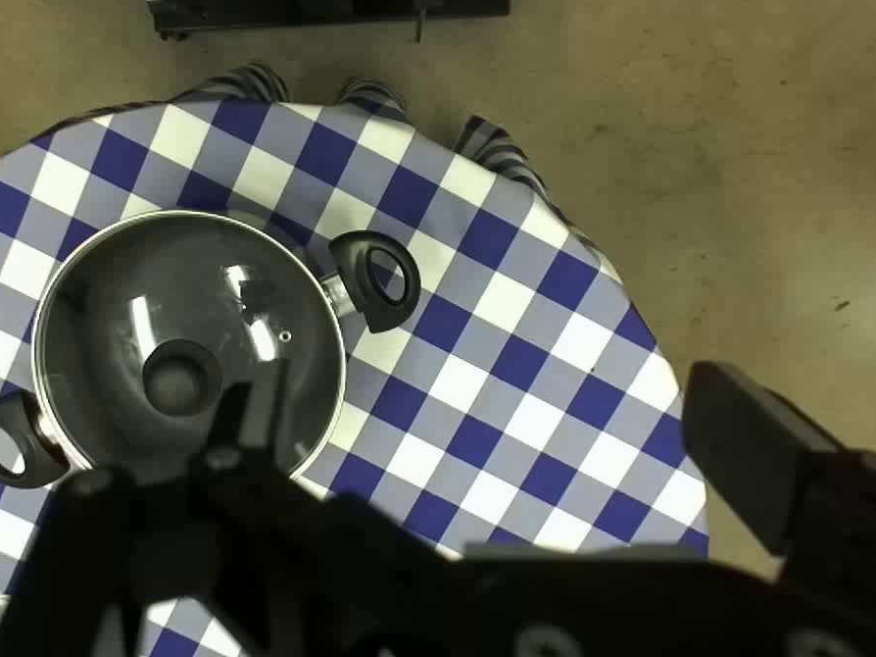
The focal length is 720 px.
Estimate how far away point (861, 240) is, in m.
1.387
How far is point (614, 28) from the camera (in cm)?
131.6
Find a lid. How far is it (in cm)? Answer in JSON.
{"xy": [185, 300], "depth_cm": 64.2}
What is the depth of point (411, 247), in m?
0.639
